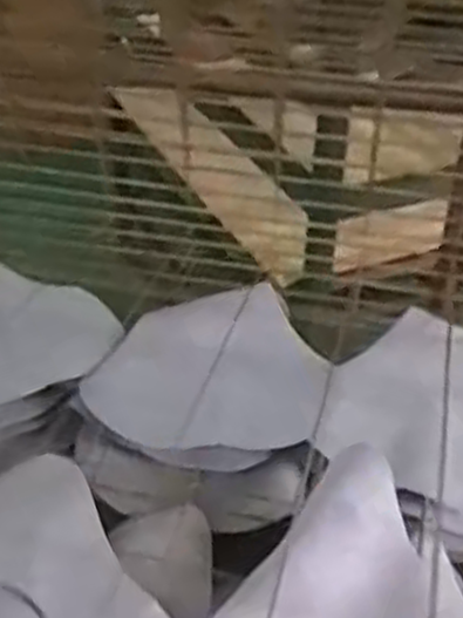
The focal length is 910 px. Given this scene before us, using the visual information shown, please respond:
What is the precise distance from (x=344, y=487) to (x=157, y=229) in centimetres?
51.4

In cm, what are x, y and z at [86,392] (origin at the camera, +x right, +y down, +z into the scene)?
(-14.7, 8.4, 91.5)

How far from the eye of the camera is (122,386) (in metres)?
0.91

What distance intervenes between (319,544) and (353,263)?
0.47 m

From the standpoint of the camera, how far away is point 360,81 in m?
0.99

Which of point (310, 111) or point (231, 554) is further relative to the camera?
point (310, 111)

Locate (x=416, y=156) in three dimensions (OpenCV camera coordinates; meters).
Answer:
(0.194, -0.155, 1.034)

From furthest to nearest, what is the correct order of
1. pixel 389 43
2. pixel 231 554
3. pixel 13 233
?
pixel 13 233 > pixel 389 43 > pixel 231 554

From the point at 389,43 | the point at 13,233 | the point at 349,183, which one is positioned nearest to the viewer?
the point at 389,43

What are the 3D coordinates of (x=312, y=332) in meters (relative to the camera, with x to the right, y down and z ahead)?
(0.104, 0.034, 1.207)

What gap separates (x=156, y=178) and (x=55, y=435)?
36.5cm

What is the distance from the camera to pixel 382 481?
2.451ft

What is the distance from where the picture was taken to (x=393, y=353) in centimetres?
92.7

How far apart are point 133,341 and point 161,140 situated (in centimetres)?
26.8

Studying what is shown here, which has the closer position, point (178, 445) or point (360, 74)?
point (178, 445)

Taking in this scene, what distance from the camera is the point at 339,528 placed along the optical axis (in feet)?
2.41

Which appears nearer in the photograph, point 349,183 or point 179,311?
point 179,311

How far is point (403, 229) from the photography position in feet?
3.59

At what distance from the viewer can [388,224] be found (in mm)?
1095

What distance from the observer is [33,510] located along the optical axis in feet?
2.39

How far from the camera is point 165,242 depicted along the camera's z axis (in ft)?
3.81

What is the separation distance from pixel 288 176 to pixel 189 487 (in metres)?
0.41

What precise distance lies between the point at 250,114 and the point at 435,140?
0.20 meters
